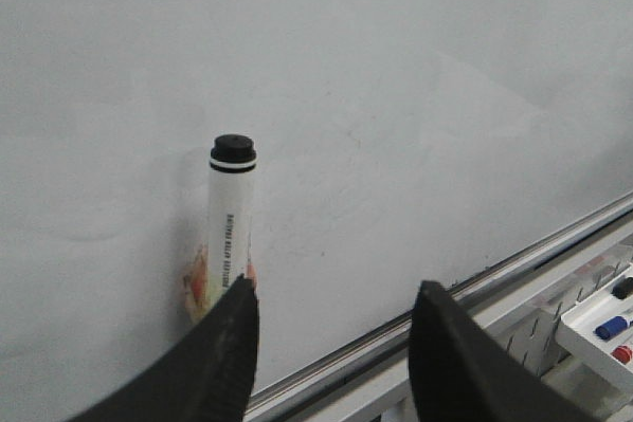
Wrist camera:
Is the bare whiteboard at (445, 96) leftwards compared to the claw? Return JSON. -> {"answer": false}
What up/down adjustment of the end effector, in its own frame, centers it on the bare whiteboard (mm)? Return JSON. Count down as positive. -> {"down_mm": -13}
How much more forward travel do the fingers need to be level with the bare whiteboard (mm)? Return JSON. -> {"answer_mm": 164}
